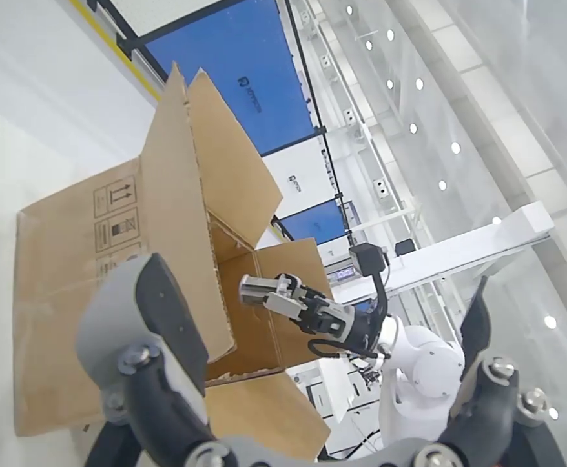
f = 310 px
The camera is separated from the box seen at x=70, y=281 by 31 cm.
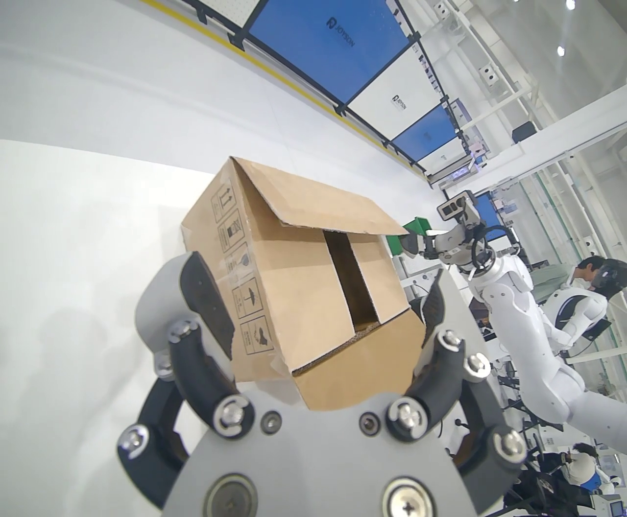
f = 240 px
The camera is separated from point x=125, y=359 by 25 cm.
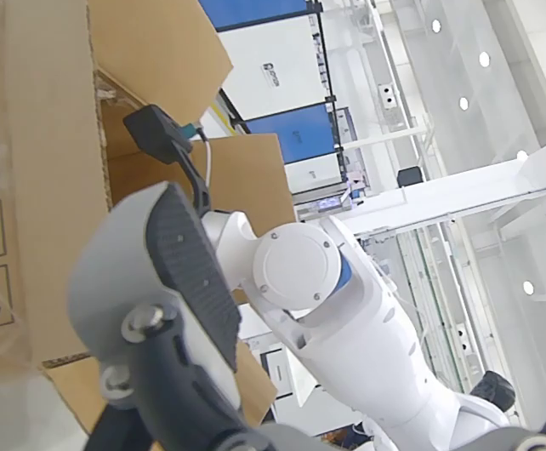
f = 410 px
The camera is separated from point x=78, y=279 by 10 cm.
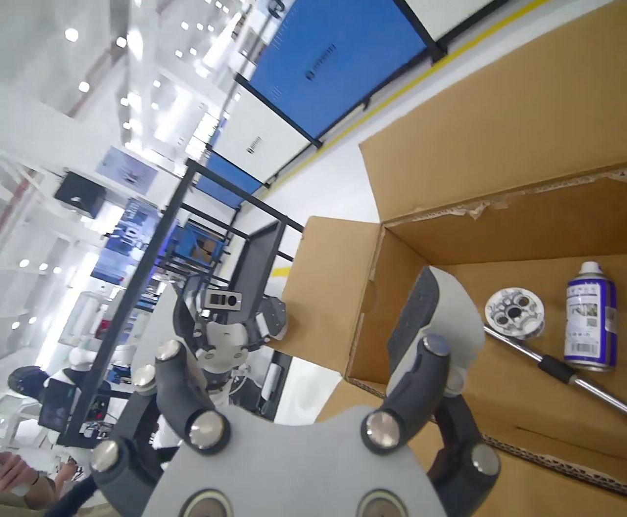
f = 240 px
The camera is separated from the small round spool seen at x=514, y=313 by 26 cm.
